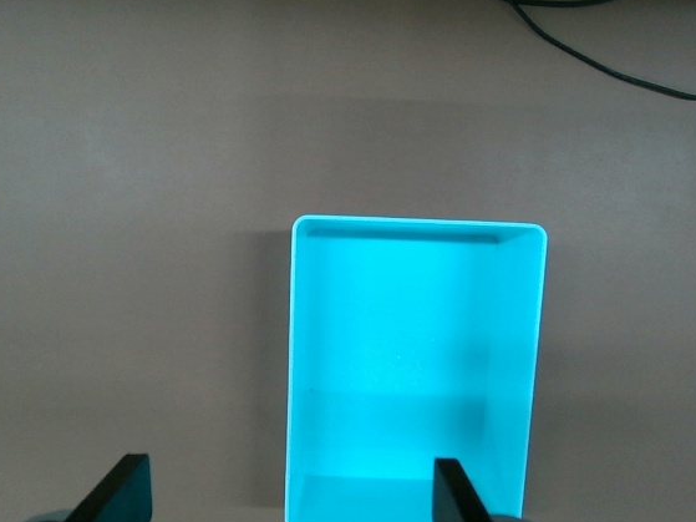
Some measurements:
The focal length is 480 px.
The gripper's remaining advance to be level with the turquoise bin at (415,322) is 0.40 meters.
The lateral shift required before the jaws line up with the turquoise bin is 0.12 meters right.
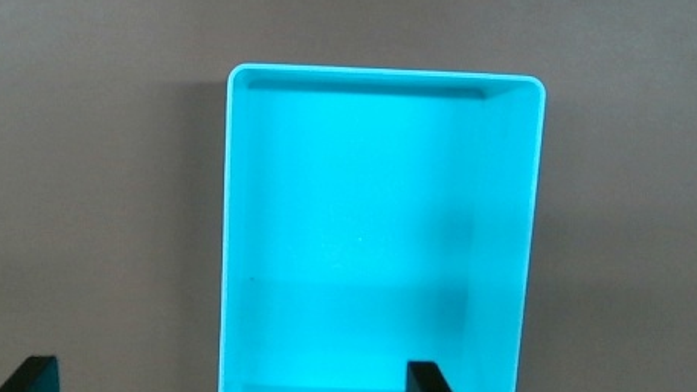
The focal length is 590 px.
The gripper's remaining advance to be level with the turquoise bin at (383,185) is 0.39 meters.
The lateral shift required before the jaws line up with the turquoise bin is 0.12 meters right.
